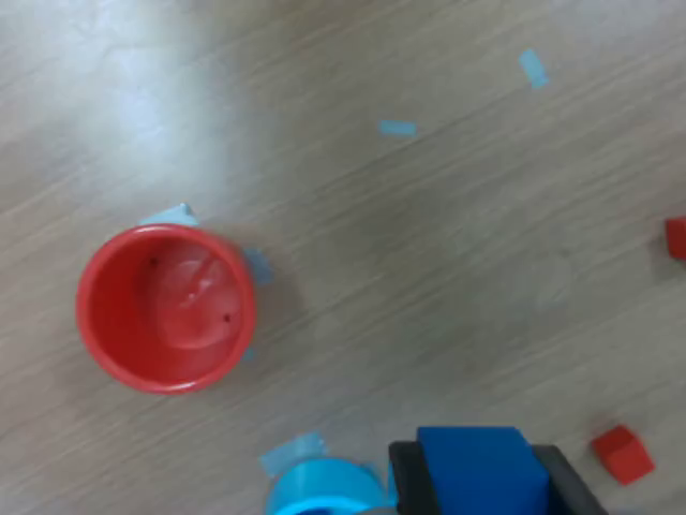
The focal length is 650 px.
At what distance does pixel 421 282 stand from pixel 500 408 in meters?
0.102

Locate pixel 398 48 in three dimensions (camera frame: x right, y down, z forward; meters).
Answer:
(0.035, -0.132, 0.413)

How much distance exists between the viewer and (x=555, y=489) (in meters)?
0.138

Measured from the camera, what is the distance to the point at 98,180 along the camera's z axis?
419 millimetres

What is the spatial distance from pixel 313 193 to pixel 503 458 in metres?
0.293

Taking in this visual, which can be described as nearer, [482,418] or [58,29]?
[58,29]

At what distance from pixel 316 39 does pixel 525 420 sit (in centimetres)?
28.7

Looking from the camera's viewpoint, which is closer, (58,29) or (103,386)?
(58,29)

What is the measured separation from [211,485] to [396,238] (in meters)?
0.210

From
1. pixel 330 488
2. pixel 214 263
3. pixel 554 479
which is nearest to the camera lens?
pixel 554 479

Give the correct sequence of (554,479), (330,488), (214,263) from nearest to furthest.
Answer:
(554,479), (330,488), (214,263)

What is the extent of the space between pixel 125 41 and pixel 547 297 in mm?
315

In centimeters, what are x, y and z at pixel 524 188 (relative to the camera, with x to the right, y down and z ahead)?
(11.9, -4.6, 42.7)

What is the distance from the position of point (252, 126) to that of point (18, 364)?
0.718 ft

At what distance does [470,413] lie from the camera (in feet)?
1.469

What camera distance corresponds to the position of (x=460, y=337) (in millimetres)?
440

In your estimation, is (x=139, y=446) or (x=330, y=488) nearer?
(x=330, y=488)

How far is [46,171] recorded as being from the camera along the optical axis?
1.370 ft

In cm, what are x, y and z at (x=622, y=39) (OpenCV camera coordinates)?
(17.6, -13.8, 41.6)

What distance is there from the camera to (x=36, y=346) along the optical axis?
0.433 metres

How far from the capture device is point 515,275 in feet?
1.427

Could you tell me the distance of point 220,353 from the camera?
39.6 cm

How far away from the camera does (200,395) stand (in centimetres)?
44.1
